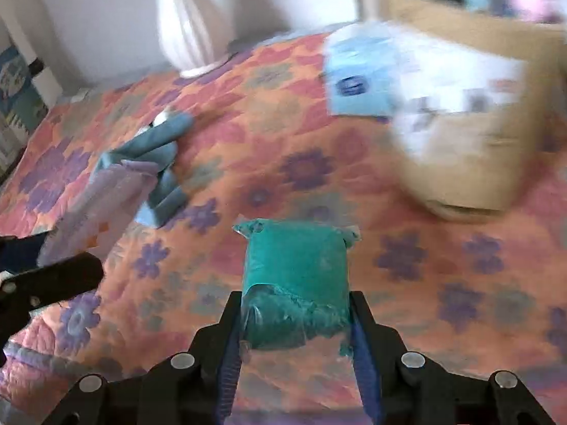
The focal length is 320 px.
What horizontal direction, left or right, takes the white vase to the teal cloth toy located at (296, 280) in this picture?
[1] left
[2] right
2

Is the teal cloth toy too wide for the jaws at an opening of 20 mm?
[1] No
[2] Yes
2

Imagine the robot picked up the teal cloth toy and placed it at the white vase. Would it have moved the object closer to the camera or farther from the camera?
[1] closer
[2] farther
2

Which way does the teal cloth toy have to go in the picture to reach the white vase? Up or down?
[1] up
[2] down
1

